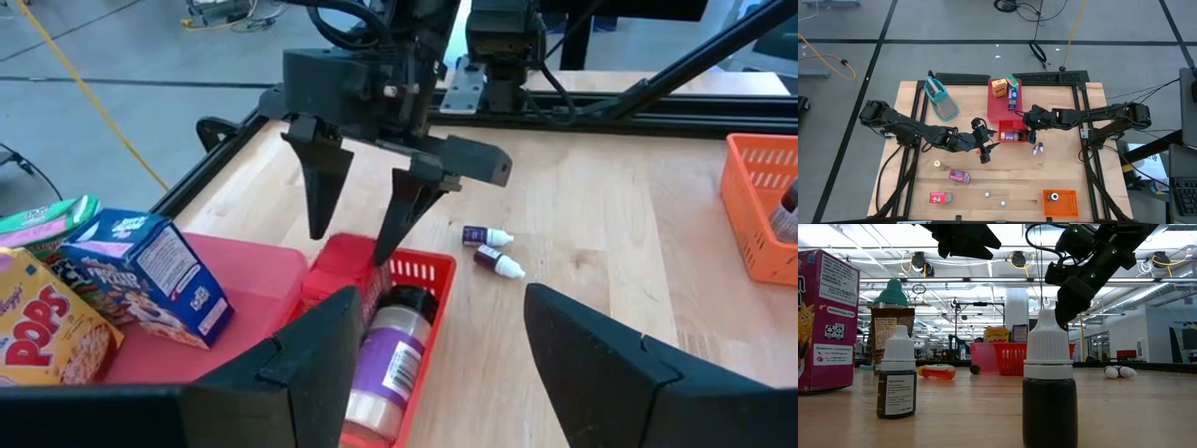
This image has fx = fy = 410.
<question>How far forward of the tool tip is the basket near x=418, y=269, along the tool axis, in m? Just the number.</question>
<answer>0.208</answer>
